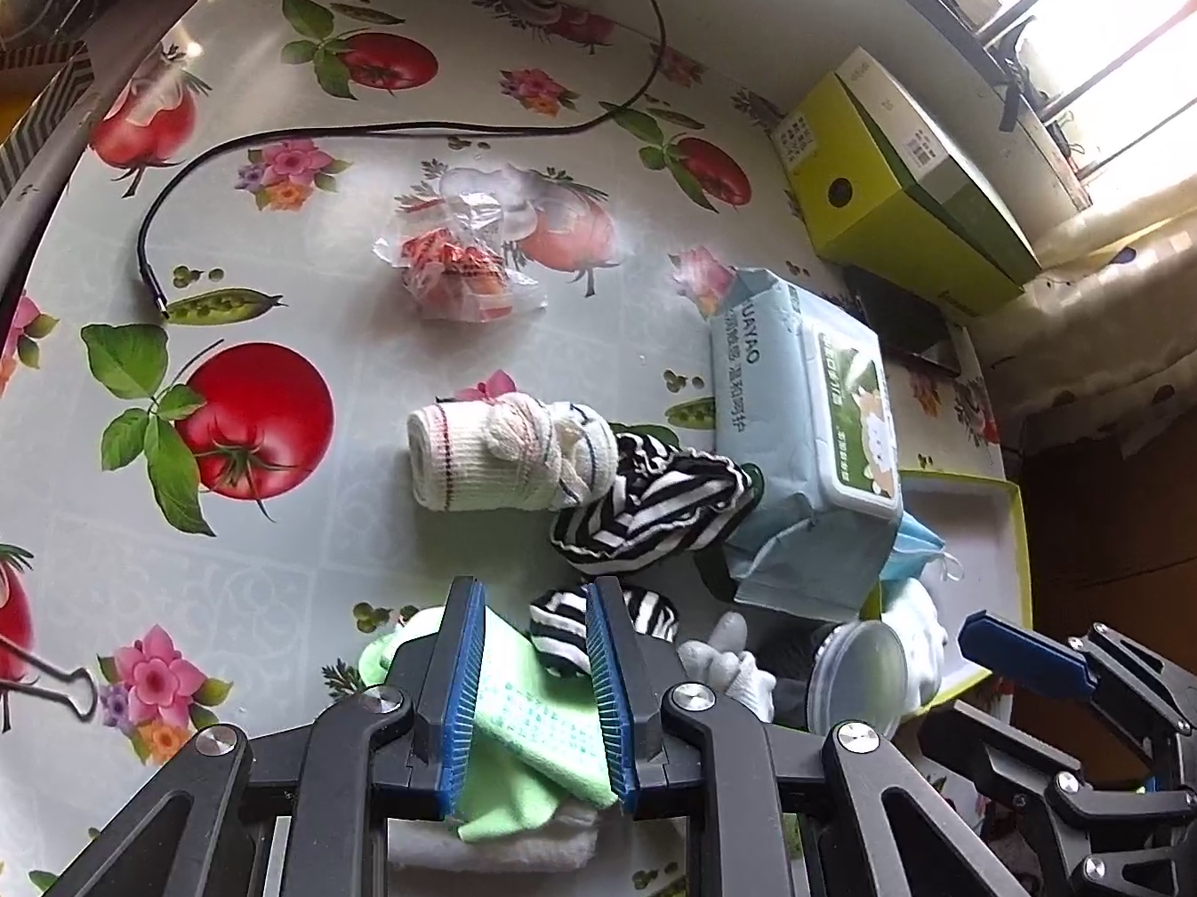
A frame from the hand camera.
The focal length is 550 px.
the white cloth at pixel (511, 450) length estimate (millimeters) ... 79
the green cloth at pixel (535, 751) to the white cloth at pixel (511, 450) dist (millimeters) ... 102
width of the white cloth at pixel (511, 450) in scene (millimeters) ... 43
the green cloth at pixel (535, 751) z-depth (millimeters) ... 150
